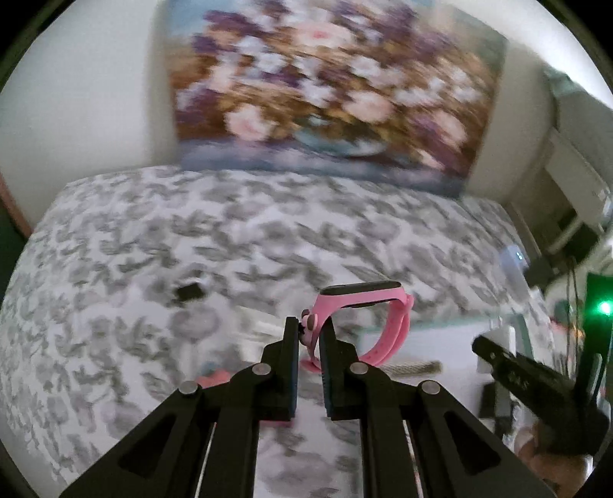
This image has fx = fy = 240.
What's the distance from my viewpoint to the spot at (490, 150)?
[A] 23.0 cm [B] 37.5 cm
B
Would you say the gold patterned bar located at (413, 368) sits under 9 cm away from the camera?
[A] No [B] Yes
A
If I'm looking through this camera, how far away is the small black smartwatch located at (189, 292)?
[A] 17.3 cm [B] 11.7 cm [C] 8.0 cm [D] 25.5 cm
D
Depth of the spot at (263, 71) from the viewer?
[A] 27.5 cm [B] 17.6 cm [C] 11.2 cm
A
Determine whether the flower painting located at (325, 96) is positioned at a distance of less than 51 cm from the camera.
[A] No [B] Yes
B
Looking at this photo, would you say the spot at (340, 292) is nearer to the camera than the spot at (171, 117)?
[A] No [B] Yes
B
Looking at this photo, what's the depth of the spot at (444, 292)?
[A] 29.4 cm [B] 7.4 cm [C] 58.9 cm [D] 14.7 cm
A
